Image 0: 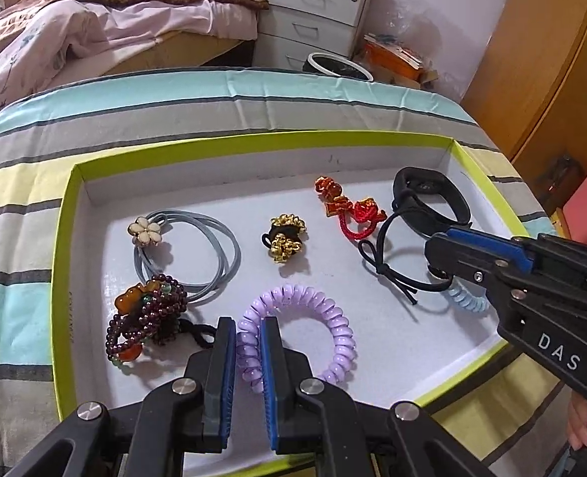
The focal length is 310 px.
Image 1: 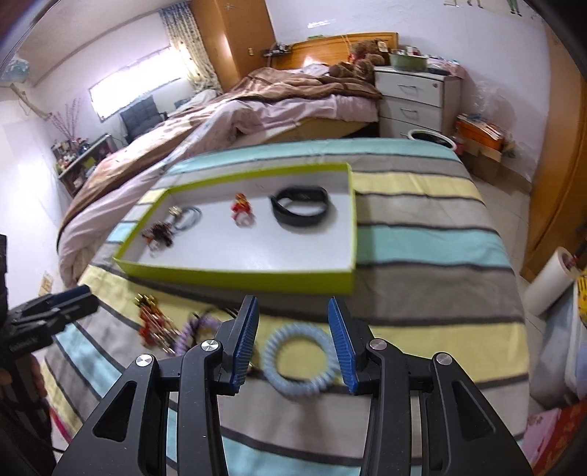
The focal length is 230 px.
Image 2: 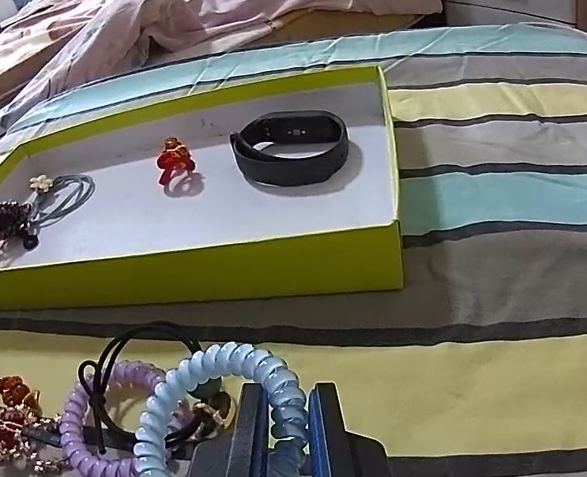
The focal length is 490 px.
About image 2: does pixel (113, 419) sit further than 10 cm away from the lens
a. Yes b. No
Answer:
a. Yes
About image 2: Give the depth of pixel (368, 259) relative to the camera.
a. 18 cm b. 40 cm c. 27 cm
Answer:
a. 18 cm
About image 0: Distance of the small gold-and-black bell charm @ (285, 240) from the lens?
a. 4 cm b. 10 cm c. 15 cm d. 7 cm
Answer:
c. 15 cm
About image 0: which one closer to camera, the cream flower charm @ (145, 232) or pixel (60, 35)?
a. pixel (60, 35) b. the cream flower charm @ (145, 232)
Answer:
b. the cream flower charm @ (145, 232)
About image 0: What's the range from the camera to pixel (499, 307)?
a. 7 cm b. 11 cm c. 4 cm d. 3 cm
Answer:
b. 11 cm
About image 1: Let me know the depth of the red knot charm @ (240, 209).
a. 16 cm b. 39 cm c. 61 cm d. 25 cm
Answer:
d. 25 cm
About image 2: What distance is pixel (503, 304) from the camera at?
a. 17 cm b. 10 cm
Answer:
a. 17 cm
